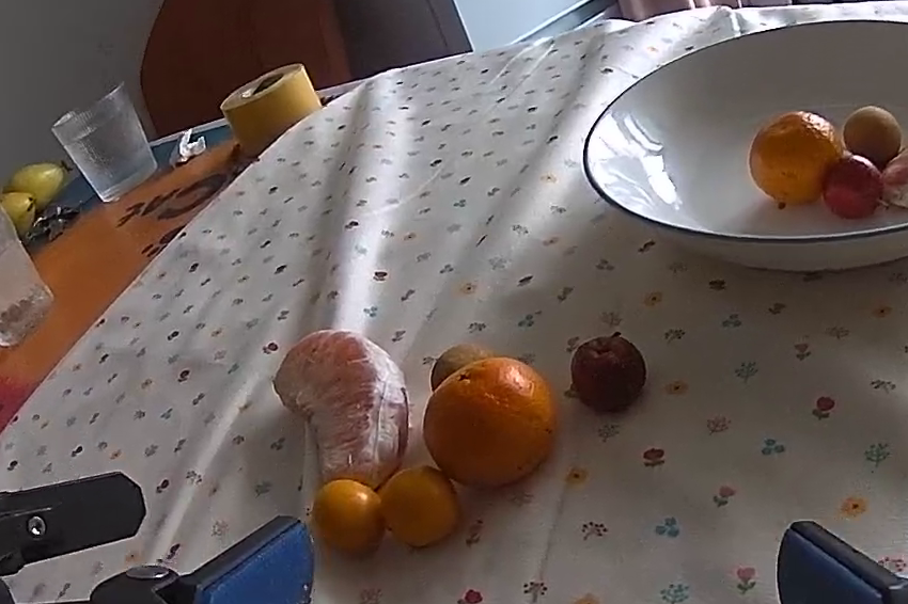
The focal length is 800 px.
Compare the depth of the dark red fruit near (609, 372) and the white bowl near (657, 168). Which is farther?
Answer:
The white bowl is the farther one.
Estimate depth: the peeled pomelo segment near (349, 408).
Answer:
Looks like 28.9 cm.
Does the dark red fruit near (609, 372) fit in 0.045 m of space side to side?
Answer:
Yes.
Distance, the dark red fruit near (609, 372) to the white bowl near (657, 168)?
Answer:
Somewhere around 13.5 cm.
